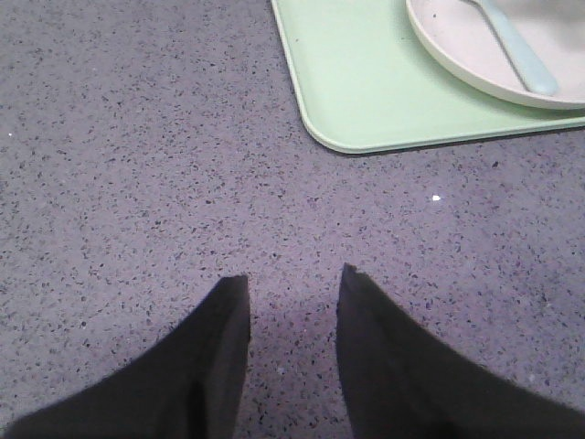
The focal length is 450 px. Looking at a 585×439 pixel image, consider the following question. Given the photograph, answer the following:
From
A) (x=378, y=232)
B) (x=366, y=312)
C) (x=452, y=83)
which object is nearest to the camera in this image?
(x=366, y=312)

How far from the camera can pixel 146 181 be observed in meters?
0.279

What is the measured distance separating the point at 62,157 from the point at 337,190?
175 millimetres

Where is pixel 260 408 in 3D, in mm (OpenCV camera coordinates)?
(-16, 101, 219)

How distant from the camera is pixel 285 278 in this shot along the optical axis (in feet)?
0.831

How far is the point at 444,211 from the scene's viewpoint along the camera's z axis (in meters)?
0.282

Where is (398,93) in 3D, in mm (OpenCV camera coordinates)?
(78, -78, 331)

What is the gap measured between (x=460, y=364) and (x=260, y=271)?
0.610 ft

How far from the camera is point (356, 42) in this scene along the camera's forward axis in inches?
14.06

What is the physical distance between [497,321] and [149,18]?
0.326m

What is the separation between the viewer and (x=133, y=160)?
286mm

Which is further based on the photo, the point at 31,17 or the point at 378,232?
the point at 31,17

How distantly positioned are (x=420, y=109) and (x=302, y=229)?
0.131 metres

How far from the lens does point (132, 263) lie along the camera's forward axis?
25.1cm

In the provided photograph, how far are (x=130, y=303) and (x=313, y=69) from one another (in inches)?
8.25

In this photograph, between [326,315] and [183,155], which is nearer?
[326,315]

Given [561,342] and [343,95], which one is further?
[343,95]

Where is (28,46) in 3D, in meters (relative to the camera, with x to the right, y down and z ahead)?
(-0.194, -0.112, 0.332)

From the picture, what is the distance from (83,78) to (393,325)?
0.306m

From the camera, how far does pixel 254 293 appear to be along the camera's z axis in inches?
9.74

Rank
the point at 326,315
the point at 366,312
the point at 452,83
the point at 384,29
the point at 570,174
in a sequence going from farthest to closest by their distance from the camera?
the point at 384,29, the point at 452,83, the point at 570,174, the point at 326,315, the point at 366,312

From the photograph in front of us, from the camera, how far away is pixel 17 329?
0.230 metres

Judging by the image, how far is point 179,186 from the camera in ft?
0.915
